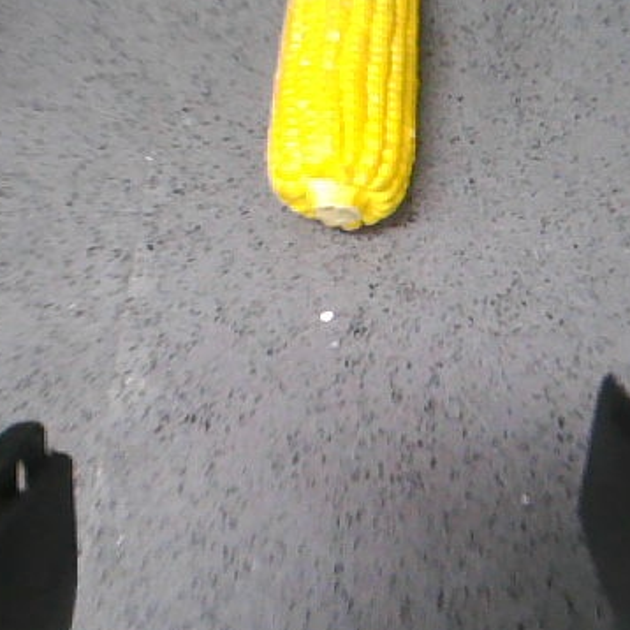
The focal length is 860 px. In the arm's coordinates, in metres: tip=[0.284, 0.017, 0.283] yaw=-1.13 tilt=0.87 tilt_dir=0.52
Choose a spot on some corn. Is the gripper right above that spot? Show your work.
Corn: pixel (347, 41)
Going straight down, the gripper lands at: (383, 617)
Gap right in the picture ~ 0.001 m
Gap up in the picture ~ 0.178 m
Picture right, in the arm's axes = (cos(yaw), sin(yaw)) = (cos(-1.13), sin(-1.13)) = (0.427, -0.904)
Picture up, in the arm's axes = (-sin(yaw), cos(yaw)) = (0.904, 0.427)
Move = gap right * picture right + gap up * picture up = 0.001 * (0.427, -0.904) + 0.178 * (0.904, 0.427) = (0.161, 0.075) m
Target = tip + move = (0.284, 0.017) + (0.161, 0.075) = (0.445, 0.092) m
Length of the move = sqrt(0.161**2 + 0.075**2) = 0.178 m
Lined up (within 0.02 m)? 0.178 >= 0.02, so no
